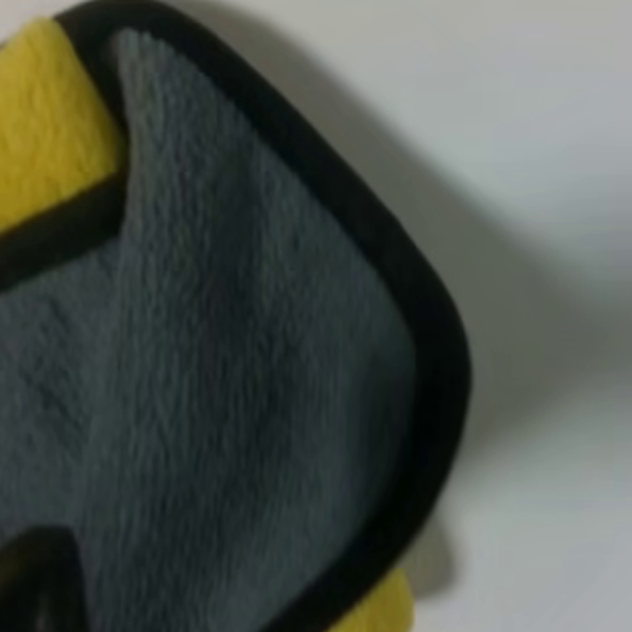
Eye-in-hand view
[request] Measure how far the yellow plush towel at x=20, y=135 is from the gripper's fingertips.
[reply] It's 11.8 cm.
